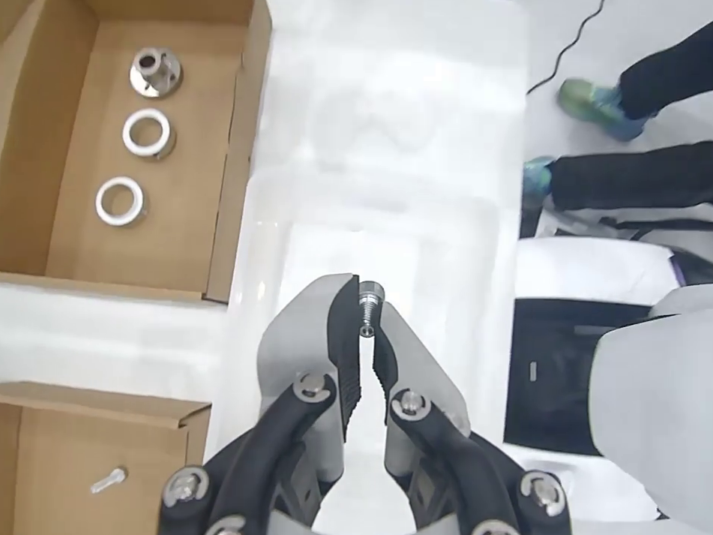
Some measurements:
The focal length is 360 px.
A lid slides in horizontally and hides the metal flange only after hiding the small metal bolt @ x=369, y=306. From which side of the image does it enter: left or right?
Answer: right
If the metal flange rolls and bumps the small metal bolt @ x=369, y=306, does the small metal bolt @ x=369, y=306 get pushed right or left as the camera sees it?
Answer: right
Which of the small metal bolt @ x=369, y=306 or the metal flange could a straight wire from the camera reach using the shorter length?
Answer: the small metal bolt
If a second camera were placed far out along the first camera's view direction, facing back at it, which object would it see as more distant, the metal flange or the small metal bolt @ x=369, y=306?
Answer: the small metal bolt
